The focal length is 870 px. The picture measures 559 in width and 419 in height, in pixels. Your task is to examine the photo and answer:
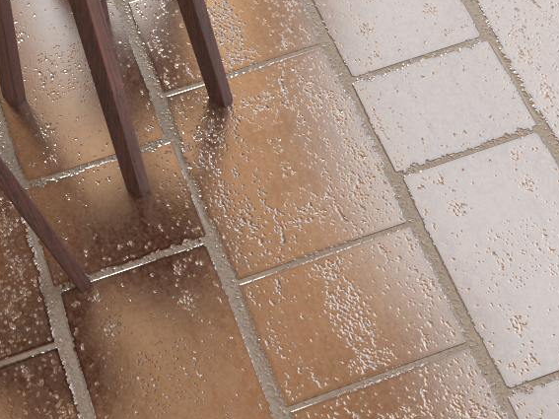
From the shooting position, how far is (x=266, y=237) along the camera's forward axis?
1960 millimetres

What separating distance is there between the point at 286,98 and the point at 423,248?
0.49 m

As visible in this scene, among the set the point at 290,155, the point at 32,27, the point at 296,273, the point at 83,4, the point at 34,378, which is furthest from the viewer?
the point at 32,27

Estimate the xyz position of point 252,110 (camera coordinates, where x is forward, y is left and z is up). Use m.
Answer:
(2.11, 0.06, 0.23)

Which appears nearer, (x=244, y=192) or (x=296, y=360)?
(x=296, y=360)

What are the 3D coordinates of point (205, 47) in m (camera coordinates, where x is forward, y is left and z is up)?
(1.91, 0.16, 0.35)

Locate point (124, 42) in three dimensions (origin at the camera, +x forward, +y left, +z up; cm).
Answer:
(218, 39, 41)

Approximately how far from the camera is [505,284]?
6.33 feet

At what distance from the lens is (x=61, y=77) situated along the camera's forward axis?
213 cm

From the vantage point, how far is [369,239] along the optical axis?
1966mm

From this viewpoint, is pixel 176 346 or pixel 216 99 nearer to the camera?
pixel 176 346

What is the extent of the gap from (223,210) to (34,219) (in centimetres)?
50

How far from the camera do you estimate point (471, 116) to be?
2.12 meters

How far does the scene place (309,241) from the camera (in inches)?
77.1

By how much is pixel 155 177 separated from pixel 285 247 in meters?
0.35

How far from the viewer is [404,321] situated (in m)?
1.88

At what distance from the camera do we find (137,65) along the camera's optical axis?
215 centimetres

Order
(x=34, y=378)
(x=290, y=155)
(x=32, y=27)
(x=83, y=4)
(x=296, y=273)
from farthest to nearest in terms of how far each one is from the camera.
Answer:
(x=32, y=27), (x=290, y=155), (x=296, y=273), (x=34, y=378), (x=83, y=4)

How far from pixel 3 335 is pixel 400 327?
85 centimetres

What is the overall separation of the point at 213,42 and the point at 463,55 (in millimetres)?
653

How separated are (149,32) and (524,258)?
1.05m

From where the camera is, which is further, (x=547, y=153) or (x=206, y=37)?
(x=547, y=153)

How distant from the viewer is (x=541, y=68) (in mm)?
2181
